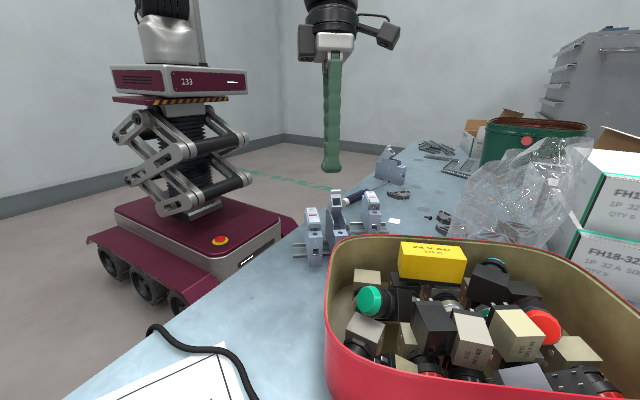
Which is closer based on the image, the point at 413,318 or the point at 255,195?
the point at 413,318

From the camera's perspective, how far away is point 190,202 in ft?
2.61

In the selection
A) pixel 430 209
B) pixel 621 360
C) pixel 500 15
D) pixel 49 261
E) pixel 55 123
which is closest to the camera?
pixel 621 360

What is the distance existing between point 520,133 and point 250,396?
741mm

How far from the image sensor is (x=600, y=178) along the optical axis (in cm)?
31.5

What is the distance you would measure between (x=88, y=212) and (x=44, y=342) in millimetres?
1041

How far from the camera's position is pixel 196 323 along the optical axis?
0.905ft

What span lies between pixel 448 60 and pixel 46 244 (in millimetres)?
3039

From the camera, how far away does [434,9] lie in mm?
2291

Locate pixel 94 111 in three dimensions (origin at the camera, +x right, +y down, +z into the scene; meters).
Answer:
(-1.498, -0.588, 1.782)

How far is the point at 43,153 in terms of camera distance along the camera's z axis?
1.61 m

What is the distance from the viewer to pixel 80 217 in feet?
5.09

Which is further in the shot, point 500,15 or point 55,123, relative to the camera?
point 500,15

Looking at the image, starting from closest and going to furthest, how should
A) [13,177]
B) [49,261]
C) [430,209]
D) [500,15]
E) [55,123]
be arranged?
[430,209] → [49,261] → [13,177] → [55,123] → [500,15]

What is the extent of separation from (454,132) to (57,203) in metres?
3.12

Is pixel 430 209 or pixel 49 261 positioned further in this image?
pixel 49 261

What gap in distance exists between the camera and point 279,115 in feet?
11.15

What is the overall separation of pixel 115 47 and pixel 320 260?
2.29 meters

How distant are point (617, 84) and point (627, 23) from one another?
98.1 centimetres

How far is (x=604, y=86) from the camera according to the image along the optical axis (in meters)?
1.34

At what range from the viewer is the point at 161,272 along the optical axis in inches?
31.85

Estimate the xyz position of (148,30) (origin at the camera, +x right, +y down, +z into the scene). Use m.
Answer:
(-0.462, -0.457, 0.723)

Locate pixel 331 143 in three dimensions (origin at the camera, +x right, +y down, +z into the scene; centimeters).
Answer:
(1.6, -7.6, 36.2)
